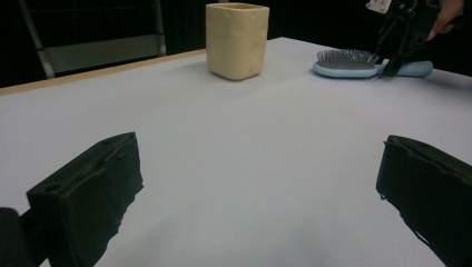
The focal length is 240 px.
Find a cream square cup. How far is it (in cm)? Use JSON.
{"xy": [236, 23], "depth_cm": 36.1}
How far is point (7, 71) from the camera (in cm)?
146.5
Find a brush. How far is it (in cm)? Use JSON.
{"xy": [341, 63], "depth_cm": 45.0}
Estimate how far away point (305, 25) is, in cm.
83.2
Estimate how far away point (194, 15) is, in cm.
197.6
